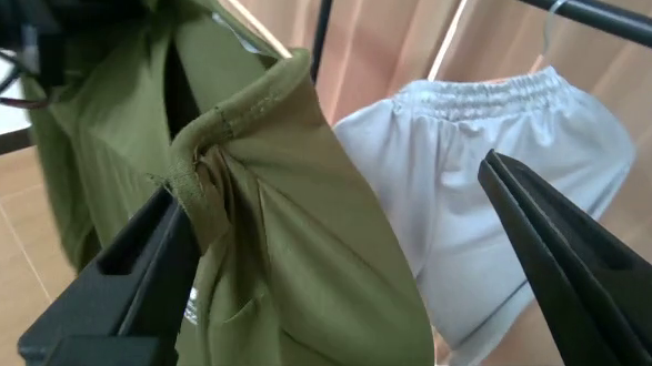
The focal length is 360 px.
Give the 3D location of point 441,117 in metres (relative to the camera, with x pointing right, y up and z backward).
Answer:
(0.128, 0.073, -0.398)

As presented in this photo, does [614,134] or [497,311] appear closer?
[614,134]

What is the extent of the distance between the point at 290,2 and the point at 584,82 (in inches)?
26.81

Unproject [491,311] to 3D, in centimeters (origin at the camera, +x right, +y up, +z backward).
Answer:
(33.7, -26.1, -73.1)

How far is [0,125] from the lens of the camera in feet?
4.745

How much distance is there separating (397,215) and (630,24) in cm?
30.9

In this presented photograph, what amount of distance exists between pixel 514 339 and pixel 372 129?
818mm

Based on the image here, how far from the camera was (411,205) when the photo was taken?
48.4 cm

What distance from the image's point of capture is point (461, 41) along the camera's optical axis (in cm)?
71.1

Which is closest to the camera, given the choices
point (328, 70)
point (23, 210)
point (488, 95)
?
point (488, 95)

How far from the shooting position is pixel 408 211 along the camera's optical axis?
49.0 centimetres

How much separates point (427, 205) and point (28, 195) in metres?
1.550

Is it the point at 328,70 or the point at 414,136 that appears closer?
the point at 414,136

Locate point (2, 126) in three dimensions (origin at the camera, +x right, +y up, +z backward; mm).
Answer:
(-1318, 229, -1454)

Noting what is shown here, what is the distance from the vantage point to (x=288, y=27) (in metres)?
0.961

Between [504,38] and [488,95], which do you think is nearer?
[488,95]

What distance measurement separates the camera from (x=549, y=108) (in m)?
0.403

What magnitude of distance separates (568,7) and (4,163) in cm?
189.1

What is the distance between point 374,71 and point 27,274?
1279mm

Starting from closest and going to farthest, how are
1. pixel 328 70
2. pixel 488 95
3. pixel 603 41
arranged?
pixel 488 95 → pixel 603 41 → pixel 328 70

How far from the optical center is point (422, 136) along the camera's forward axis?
408 millimetres

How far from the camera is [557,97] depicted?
39.9 centimetres

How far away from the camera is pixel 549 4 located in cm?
34.7
